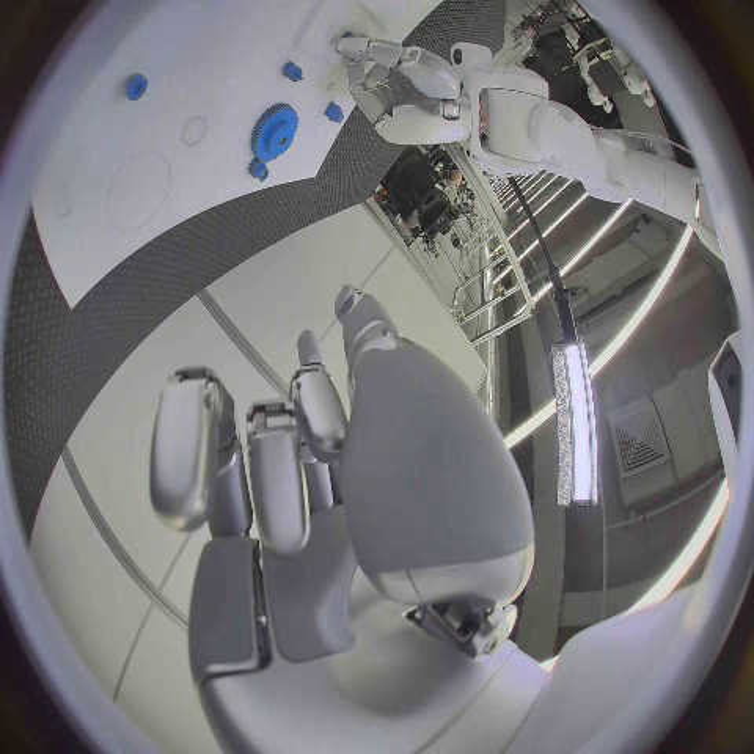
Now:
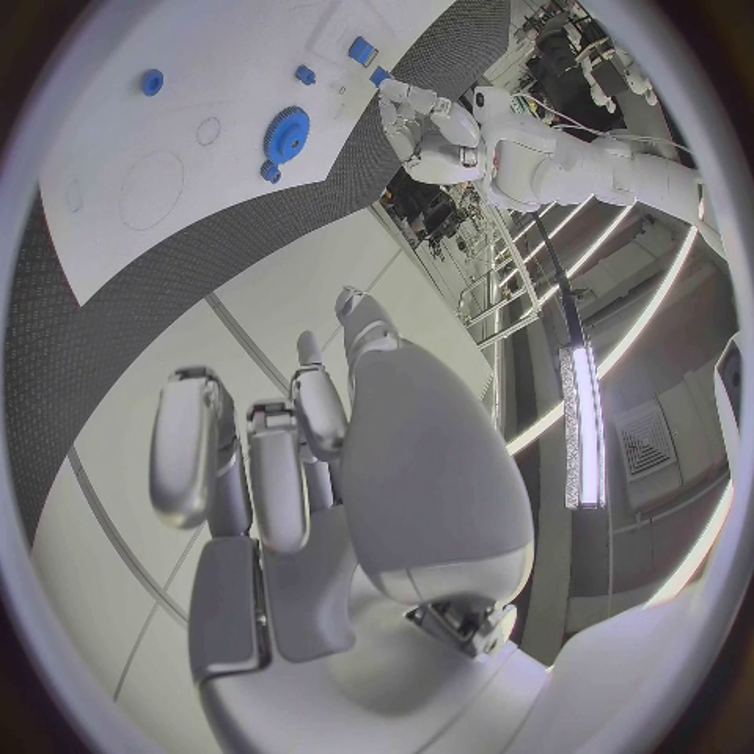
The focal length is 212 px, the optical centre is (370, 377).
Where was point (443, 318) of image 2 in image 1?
[437, 314]
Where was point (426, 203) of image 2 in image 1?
[420, 200]
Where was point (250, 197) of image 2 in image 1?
[239, 194]
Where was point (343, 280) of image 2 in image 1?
[341, 279]
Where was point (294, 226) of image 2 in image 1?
[285, 224]
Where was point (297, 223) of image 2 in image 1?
[288, 220]
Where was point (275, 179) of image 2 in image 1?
[263, 177]
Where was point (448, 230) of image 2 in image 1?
[442, 226]
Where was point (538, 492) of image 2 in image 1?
[531, 488]
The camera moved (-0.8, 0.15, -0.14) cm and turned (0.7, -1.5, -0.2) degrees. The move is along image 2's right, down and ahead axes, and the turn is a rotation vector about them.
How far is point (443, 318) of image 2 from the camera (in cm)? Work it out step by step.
Same point in image 1: (437, 314)
Lens distortion: too large to triangulate
Estimated depth ≈ 130.2 cm
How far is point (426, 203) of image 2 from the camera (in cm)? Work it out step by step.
Same point in image 1: (420, 200)
Lens distortion: too large to triangulate
Estimated depth ≈ 150.2 cm
